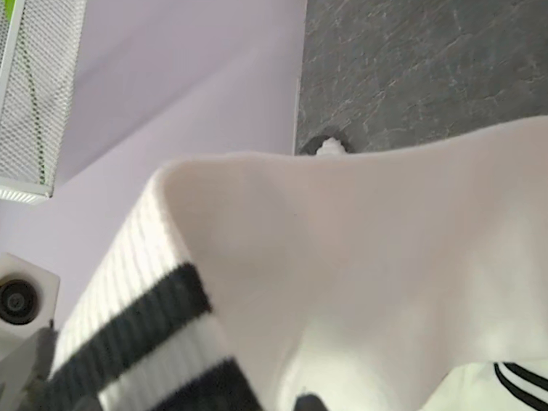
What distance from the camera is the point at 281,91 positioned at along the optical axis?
2.115 feet

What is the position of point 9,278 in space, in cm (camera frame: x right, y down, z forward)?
(-10.8, 2.8, 18.9)

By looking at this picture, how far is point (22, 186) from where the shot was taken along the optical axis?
363mm

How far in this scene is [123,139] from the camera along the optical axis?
0.55 metres

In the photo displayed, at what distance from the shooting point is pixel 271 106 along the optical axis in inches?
25.08

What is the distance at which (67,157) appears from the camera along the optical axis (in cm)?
52.3

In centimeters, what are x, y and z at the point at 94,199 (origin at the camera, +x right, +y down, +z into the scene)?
(-20.6, -0.7, 53.4)

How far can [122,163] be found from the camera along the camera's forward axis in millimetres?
550

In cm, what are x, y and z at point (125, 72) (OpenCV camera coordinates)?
(-18.1, -15.0, 55.8)

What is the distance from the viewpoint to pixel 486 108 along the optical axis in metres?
0.37

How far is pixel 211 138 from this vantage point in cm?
59.9

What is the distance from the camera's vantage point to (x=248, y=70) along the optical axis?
627mm
